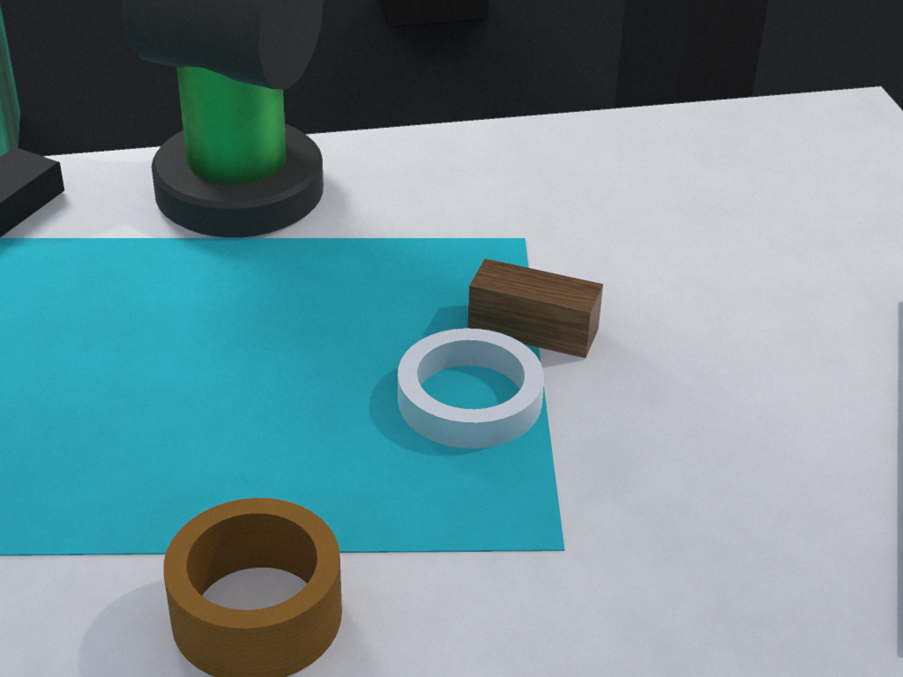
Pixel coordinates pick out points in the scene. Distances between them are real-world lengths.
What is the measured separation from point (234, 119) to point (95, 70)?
194.8cm

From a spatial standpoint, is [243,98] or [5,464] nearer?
[5,464]

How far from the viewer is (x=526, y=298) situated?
1.060 m

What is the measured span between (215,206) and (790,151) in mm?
524

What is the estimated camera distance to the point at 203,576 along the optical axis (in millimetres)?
881

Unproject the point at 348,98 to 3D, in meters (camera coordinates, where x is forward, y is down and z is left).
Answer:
(2.908, -0.482, 0.206)

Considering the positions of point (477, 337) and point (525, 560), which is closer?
point (525, 560)

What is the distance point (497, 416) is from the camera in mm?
986

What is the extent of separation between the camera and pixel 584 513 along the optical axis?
3.121ft

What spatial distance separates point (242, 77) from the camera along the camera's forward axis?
1.113 meters

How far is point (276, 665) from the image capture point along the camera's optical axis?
831mm

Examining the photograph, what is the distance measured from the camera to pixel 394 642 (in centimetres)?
86.4

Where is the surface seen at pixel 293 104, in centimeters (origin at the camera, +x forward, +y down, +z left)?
(288.4, -46.6, 31.5)

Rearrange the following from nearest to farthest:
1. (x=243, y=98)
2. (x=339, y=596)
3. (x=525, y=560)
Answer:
(x=339, y=596)
(x=525, y=560)
(x=243, y=98)

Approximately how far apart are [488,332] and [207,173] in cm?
29.1

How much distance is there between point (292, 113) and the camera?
9.371 ft

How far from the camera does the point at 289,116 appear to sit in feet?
9.335

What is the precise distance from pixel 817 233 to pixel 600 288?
0.813 feet

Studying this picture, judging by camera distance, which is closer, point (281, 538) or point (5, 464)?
point (281, 538)

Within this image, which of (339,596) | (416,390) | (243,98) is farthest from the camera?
(243,98)

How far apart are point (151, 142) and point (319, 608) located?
206.2 cm

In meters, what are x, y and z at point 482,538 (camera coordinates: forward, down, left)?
(0.930, 0.128, -0.020)

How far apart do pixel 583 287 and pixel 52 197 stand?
0.466m
